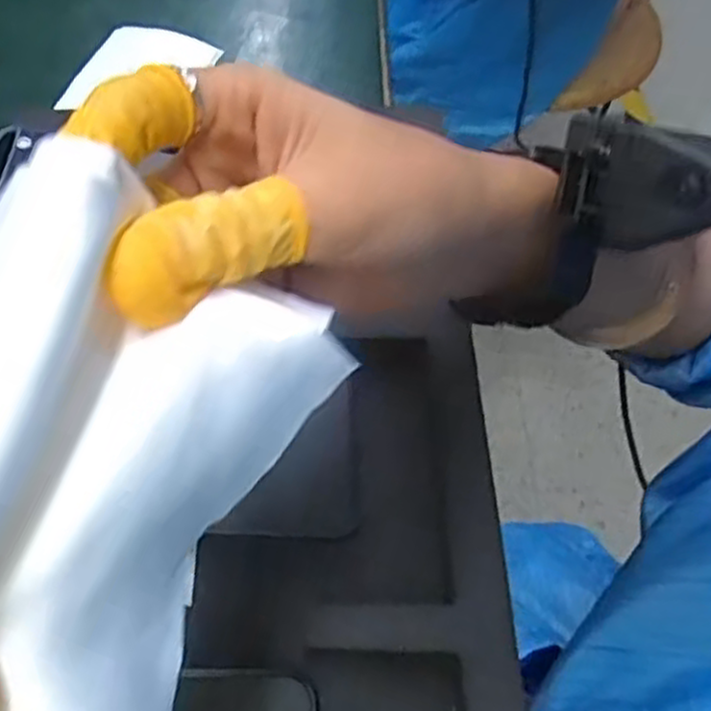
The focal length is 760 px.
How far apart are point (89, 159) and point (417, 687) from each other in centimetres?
22.1

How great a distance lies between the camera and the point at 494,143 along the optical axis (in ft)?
2.810

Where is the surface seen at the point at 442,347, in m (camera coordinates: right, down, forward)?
(0.032, -0.004, 0.294)

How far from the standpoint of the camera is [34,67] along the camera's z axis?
43.1 cm

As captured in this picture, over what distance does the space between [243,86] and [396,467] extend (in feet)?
0.559

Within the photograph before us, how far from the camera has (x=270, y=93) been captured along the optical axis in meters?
0.177

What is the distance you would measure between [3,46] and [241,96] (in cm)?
36.5

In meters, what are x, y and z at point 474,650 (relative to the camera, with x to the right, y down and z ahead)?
(0.037, 0.093, 0.263)

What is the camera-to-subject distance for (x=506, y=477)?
1.197 meters

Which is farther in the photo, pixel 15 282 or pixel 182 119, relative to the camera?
pixel 182 119

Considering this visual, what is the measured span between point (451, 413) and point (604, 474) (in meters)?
0.948

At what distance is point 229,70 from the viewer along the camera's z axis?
0.172m

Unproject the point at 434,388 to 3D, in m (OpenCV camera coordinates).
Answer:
(0.029, 0.012, 0.298)

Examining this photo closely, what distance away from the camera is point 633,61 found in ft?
3.075

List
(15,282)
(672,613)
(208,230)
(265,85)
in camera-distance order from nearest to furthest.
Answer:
(15,282), (208,230), (265,85), (672,613)

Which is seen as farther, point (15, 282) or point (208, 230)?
point (208, 230)

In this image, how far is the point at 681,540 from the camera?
28.7 centimetres

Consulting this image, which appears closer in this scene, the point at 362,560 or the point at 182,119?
the point at 182,119

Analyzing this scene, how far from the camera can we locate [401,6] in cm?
76.0

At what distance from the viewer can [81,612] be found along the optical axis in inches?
4.91

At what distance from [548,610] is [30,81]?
1.341 ft

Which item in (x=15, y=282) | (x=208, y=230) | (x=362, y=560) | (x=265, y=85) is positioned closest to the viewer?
(x=15, y=282)

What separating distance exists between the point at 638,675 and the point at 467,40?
0.678 m
